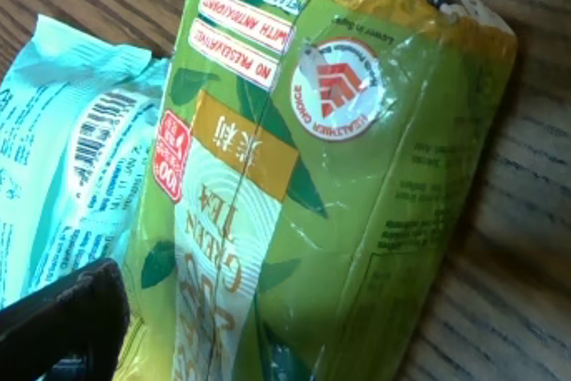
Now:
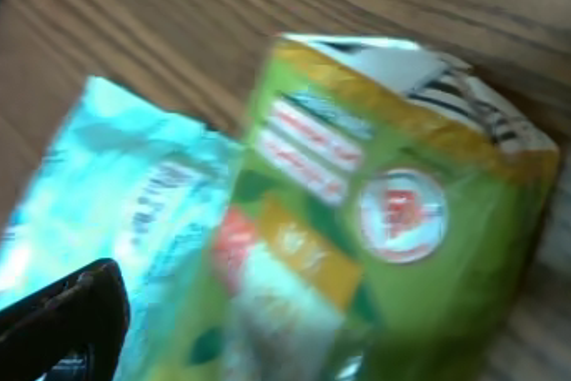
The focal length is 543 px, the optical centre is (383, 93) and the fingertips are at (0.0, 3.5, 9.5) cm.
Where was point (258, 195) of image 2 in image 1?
[191, 93]
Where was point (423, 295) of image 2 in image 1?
[363, 169]
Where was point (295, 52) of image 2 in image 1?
out of view
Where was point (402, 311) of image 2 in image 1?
[340, 191]
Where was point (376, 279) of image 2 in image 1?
[313, 159]
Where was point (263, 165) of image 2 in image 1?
[195, 60]
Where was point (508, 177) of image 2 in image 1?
[448, 38]
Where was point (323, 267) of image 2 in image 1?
[258, 155]
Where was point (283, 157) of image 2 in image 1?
[214, 47]
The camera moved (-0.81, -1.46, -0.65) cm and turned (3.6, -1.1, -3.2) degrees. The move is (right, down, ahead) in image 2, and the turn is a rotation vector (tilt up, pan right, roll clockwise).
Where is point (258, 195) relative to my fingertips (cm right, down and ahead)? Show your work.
In image 1: (191, 93)
Lens distortion: small
Without the rotation = (191, 93) rotated by (-3.6, 1.1, 3.2) degrees = (202, 117)
Parallax in y = 117 - 195 = -78 px
Pixels from centre = 117 - 93 = 24 px
Depth = (focal length · move down - pixels from centre · move ahead) / parallax = (543 · (-1.46) - 24 · (-0.65)) / (-78) = (-792.78 - (-15.6)) / (-78) = -777.18 / (-78) = 10.0 cm
Right of the camera = (x - centre x) · depth / focal length = (258 - 383) · 10.0 / 543 = -2.3 cm
Down from the camera = (y - centre y) · depth / focal length = (195 - 93) · 10.0 / 543 = 1.9 cm
From the fingertips = (right, down, depth) - fingertips = (-2.3, 1.9, 10.0) - (0.0, 3.5, 9.5) = (-2.3, -1.6, 0.5) cm
Between the fingers? maybe
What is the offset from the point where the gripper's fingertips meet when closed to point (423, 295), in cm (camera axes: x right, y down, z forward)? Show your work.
In image 1: (363, 169)
Lens distortion: small
Without the rotation = (363, 169) rotated by (-3.6, 1.1, 3.2) degrees = (368, 203)
Parallax in y = 203 - 295 = -92 px
Pixels from centre = 203 - 93 = 110 px
Depth = (focal length · move down - pixels from centre · move ahead) / parallax = (543 · (-1.46) - 110 · (-0.65)) / (-92) = (-792.78 - (-71.5)) / (-92) = -721.28 / (-92) = 7.8 cm
Right of the camera = (x - centre x) · depth / focal length = (423 - 383) · 7.8 / 543 = 0.6 cm
Down from the camera = (y - centre y) · depth / focal length = (295 - 93) · 7.8 / 543 = 2.9 cm
From the fingertips = (right, down, depth) - fingertips = (0.6, 2.9, 7.8) - (0.0, 3.5, 9.5) = (0.6, -0.6, -1.7) cm
Between the fingers? maybe
